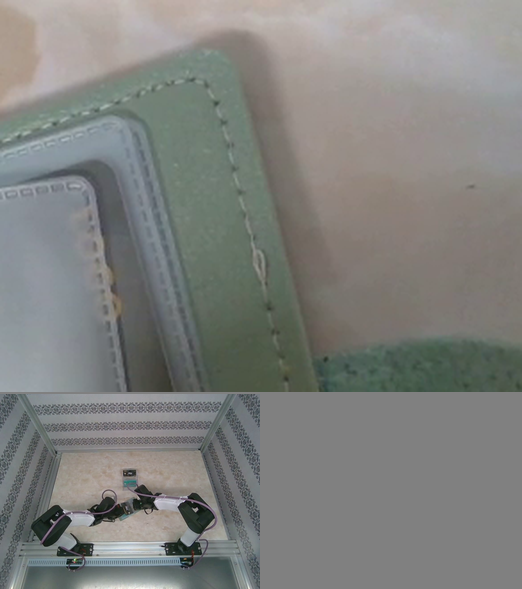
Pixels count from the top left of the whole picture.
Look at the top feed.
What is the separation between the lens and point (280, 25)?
0.094 m

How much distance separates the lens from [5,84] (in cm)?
10.0

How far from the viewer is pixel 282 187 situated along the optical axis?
9.3 cm

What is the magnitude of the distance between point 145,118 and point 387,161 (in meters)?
0.031

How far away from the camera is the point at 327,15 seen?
93 millimetres

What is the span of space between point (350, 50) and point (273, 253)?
0.027 meters

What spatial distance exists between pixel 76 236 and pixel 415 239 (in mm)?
43

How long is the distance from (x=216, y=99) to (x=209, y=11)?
1.3 centimetres

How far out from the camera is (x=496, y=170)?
0.293 ft

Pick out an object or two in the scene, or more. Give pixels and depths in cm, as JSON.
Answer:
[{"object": "holder", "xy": [255, 252], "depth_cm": 9.0}]

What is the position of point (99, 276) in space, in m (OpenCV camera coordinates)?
(-0.021, 0.010, 0.088)

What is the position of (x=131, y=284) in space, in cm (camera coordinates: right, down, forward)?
(-1.7, 1.1, 8.8)

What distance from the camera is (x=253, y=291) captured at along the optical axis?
89 millimetres

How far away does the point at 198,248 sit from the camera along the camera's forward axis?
0.293 ft

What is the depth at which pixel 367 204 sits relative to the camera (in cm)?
9.2
